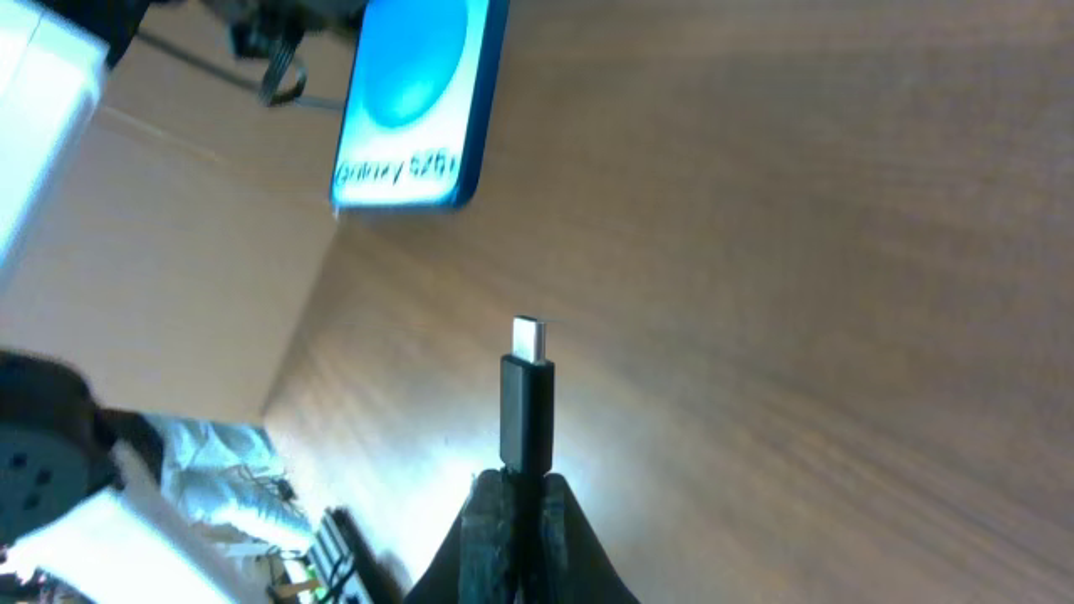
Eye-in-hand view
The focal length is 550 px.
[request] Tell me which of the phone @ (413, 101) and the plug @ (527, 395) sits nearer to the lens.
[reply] plug
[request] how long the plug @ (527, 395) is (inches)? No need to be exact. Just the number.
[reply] 1
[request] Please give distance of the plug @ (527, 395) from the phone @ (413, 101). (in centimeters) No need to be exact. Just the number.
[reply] 14
